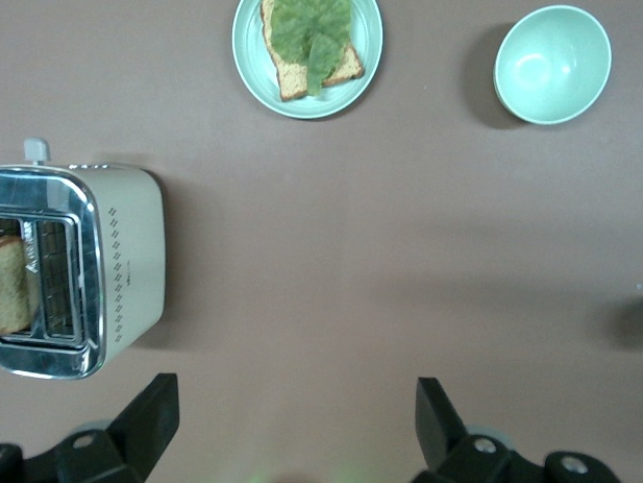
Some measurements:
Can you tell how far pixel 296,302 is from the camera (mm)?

Depth: 624 millimetres.

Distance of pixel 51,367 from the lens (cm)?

The depth is 48.0 centimetres.

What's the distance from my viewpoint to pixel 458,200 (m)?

Around 0.578 metres.

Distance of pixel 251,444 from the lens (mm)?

About 679 millimetres from the camera.

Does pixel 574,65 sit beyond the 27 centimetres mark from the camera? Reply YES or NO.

YES

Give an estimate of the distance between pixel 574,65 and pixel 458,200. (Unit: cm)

About 22.0 centimetres apart.

